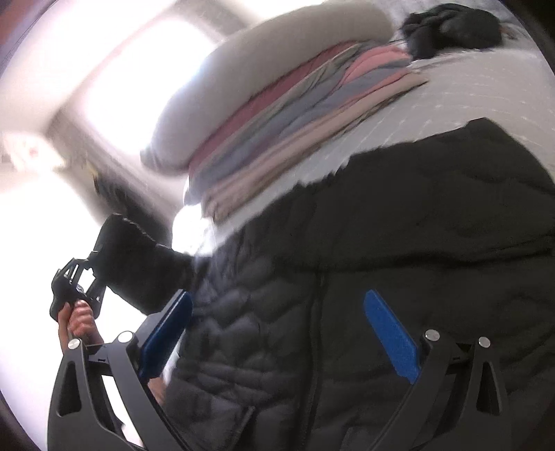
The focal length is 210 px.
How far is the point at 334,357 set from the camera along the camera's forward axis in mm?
172

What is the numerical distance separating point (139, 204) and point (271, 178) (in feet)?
6.139

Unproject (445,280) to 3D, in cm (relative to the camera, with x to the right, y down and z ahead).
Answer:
(14.8, 4.4, 14.1)

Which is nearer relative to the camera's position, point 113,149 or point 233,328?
point 233,328

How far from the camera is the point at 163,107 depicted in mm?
485

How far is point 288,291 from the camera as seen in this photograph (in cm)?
27.1

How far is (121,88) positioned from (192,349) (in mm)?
2652

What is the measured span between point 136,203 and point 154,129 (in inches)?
67.41

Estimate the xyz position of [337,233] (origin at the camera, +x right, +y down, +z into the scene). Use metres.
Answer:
(0.082, 0.003, 0.287)

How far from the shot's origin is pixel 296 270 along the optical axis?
0.956 ft

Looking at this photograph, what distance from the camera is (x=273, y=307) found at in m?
0.265

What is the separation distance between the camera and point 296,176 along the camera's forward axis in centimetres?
55.3

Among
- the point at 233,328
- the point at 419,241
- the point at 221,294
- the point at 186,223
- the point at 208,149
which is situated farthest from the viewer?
the point at 186,223

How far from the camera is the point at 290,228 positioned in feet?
1.221

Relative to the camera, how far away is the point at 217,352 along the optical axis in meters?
0.270

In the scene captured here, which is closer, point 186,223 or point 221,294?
point 221,294

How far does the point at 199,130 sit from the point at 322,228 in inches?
19.34

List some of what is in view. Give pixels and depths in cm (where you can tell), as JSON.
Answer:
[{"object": "white quilted bed", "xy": [468, 90]}, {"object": "black quilted jacket", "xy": [381, 242], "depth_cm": 22.3}, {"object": "bright window", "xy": [145, 76]}, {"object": "grey pillow", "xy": [260, 76], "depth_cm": 47.3}, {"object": "sleeve", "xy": [138, 263]}]
